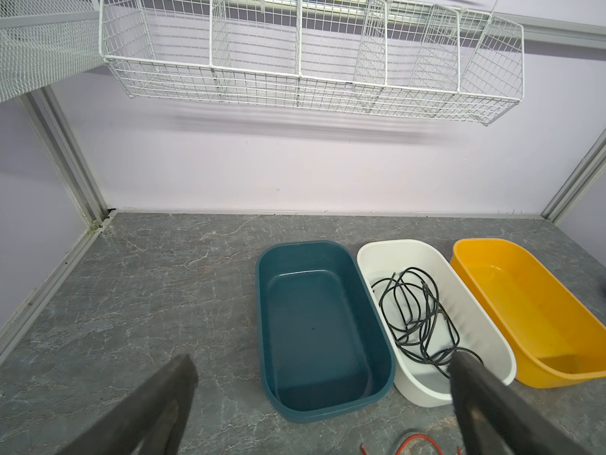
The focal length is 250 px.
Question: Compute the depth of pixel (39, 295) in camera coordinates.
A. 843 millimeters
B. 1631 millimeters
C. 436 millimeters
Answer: C

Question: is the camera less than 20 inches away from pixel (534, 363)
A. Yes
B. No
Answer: A

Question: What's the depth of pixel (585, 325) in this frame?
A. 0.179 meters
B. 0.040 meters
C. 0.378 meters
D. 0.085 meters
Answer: C

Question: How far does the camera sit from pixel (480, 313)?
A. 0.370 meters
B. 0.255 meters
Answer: A

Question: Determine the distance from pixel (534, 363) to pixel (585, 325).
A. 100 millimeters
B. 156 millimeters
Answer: B

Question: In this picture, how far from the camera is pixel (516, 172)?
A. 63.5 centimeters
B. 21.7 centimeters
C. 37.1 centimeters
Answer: A

